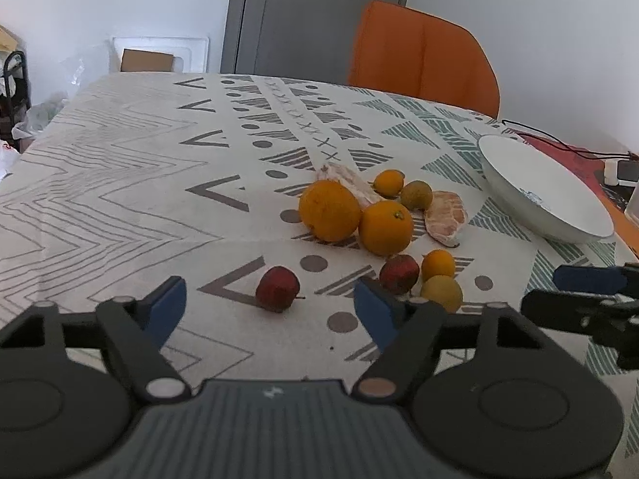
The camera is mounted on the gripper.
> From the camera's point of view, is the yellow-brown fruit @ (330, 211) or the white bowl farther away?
white bowl
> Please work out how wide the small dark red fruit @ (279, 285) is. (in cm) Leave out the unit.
2.0
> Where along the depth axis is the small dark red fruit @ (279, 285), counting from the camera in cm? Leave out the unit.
18.1
